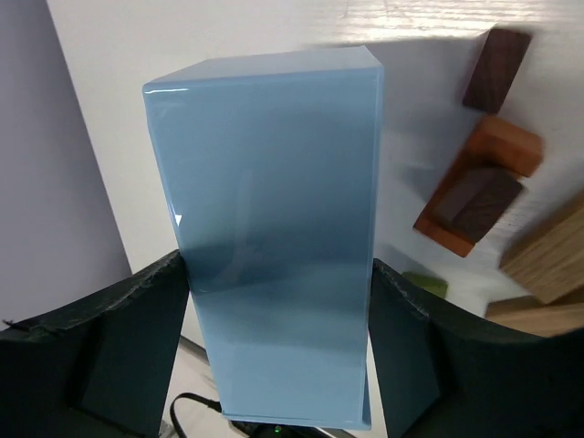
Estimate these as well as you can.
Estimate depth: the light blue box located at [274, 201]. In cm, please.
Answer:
11.4
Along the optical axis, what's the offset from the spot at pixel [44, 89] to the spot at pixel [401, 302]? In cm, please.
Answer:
-28.7
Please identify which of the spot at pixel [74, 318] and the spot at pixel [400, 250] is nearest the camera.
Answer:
spot at pixel [74, 318]
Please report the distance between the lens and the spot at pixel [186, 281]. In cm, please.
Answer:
13.9
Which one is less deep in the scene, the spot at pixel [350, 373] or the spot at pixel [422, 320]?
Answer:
spot at pixel [422, 320]
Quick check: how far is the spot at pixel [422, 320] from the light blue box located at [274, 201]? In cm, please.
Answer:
5.6
